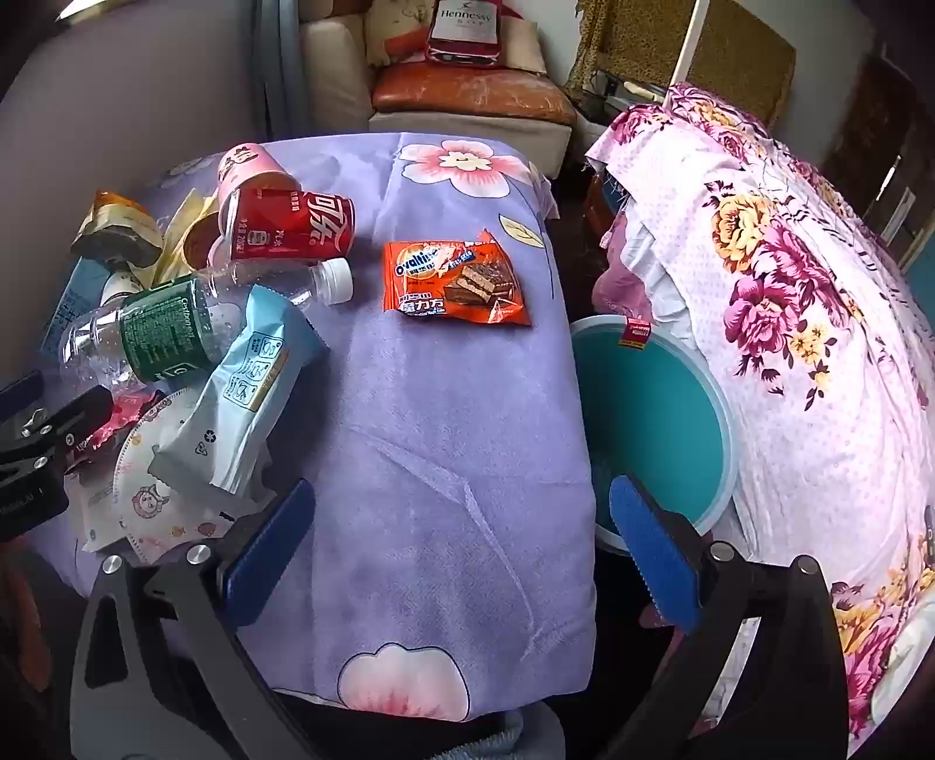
### For the orange cushion at <468, 94> and the teal bin at <728, 433>, whose distance to the camera is larger?
orange cushion

### Along the viewing direction, how far away is the purple cloth at <445, 421>, in cm? Digits only.
21.1

### Need to know how long the orange Ovaltine wrapper at <456, 284> is before moving on. [cm] Digits only.
9.4

### I'd like the distance from the camera to the light blue wrapper at <252, 386>. [cm] Digits only.
16.8

